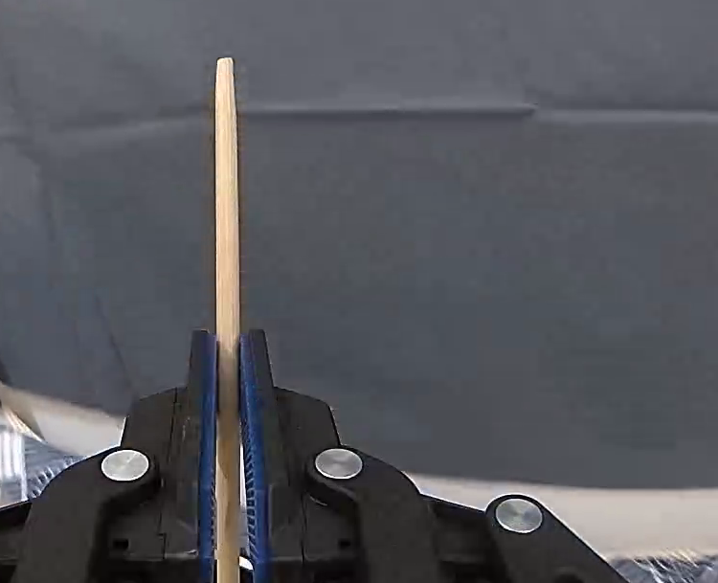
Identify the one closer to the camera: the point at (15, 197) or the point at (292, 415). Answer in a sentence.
The nearer one is the point at (292, 415).

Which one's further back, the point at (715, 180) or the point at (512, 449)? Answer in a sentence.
The point at (512, 449) is further away.

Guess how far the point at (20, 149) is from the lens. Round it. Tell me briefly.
45 centimetres from the camera.

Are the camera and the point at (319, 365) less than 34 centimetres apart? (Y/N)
N

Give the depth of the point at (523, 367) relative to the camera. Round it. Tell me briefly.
Roughly 43 centimetres from the viewpoint.

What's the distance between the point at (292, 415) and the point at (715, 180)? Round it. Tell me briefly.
Best guess: 35 centimetres.

